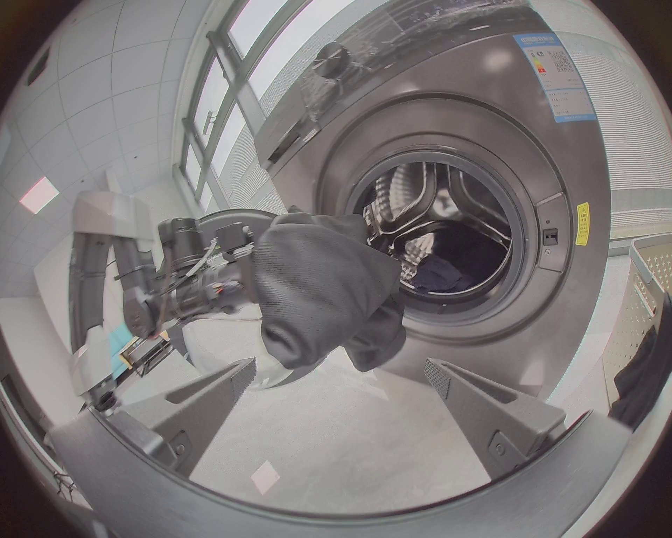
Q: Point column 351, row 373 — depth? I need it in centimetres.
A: 65.5 centimeters
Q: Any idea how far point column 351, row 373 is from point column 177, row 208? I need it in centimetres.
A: 422.4 centimeters
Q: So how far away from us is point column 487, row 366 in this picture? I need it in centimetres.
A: 29.8 centimeters
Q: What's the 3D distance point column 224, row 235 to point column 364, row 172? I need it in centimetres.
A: 22.3 centimeters
